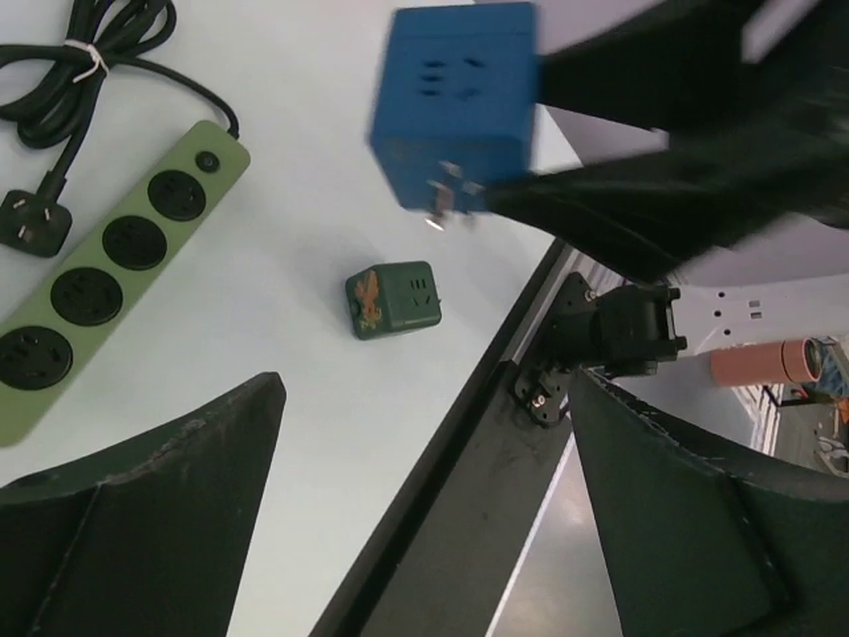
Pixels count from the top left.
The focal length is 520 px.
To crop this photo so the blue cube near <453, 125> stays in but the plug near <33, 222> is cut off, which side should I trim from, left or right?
left
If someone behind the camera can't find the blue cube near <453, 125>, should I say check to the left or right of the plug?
right
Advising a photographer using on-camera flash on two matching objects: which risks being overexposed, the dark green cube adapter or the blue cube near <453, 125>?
the blue cube
